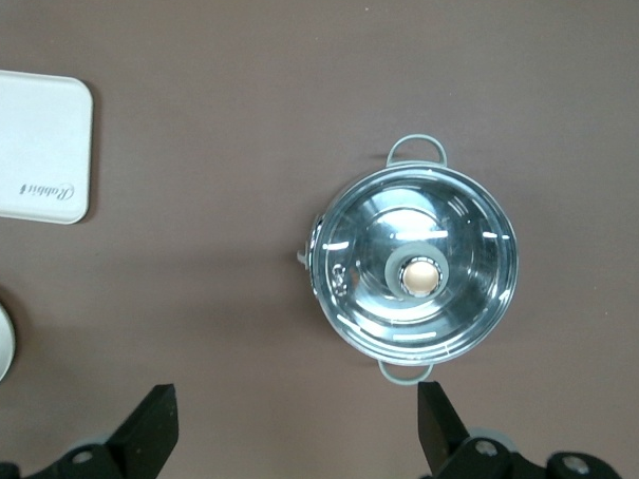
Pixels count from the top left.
Between pixel (183,149) and pixel (501,271), what's closest to the camera? Answer: pixel (501,271)
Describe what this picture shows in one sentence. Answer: A pot with a clear lid and two loop handles sits on a plain brown surface, with a white rounded object partly in view at the upper left, the edge of another white object below it, and black gripper fingers at the bottom.
Could you check if the pot @ (407,271) is closer to the camera than 31cm? Answer yes or no. Answer: No
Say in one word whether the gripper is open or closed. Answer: Open
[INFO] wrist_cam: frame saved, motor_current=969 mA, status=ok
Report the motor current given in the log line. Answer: 969 mA
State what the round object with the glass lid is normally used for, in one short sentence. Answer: It is normally used for cooking food.
Distance of the pot @ (407,271) relative to pixel (501,271), in cm? Number only. Answer: 13.4
